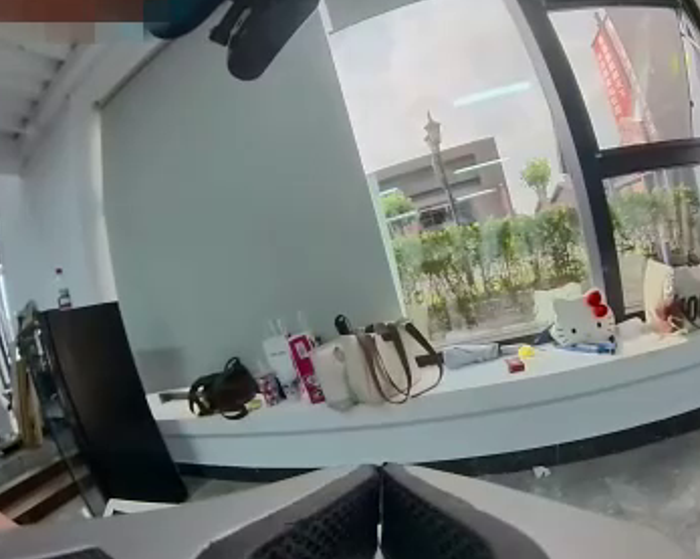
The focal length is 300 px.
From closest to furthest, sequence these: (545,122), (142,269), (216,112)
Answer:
(545,122), (216,112), (142,269)

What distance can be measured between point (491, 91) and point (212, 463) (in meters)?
2.191

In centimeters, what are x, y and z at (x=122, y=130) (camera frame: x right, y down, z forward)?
(-150.0, -100.1, 170.1)

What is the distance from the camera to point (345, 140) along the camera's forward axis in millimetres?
1225

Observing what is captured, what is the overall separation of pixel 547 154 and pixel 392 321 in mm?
928

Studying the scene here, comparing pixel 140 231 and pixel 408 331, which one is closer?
pixel 408 331

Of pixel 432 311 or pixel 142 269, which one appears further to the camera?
pixel 142 269

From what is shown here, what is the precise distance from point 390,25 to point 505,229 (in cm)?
102.5

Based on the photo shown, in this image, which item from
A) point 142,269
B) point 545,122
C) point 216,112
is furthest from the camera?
point 142,269

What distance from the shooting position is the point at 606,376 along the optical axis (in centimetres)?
77.1

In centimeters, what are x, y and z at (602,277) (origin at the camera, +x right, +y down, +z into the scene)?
(97.1, -2.8, 96.3)

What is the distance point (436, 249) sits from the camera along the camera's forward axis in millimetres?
1213

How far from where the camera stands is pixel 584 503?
638 mm

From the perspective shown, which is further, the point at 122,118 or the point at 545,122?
the point at 122,118

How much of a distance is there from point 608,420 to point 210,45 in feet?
8.229

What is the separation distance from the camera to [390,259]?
121.9 cm

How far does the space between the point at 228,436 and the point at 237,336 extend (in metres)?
0.496

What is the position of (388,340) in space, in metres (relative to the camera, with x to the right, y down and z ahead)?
(0.141, 0.224, 1.105)

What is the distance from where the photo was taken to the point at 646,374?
718 mm

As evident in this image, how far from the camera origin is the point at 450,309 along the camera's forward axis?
122.2 cm

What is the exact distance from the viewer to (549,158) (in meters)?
1.032

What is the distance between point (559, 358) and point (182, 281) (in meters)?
1.791

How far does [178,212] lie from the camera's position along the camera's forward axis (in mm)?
1539
